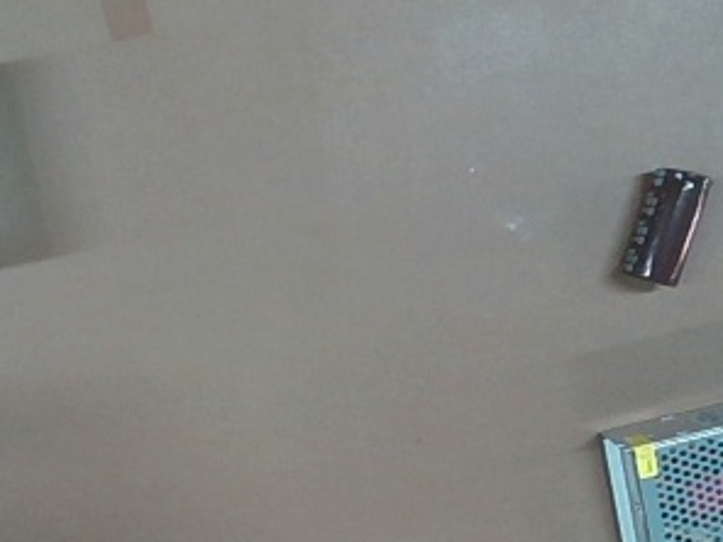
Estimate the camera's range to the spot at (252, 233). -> The camera is 53.9 cm from the spot at (252, 233).
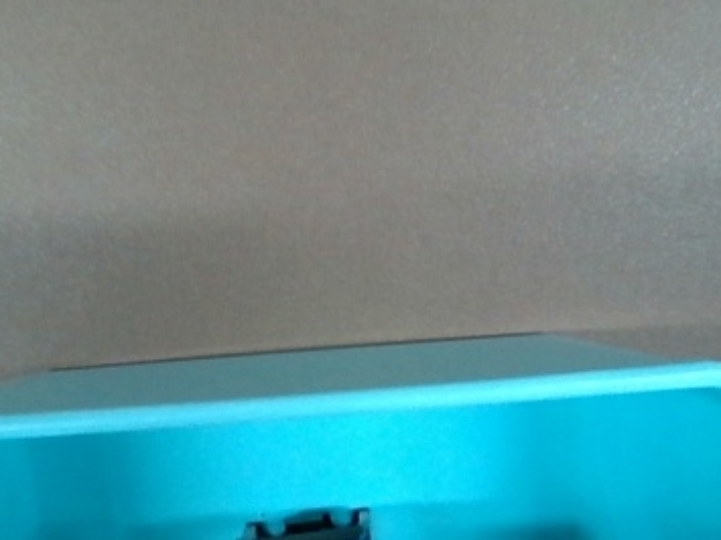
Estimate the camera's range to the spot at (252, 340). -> The camera is 17.7 cm from the spot at (252, 340).
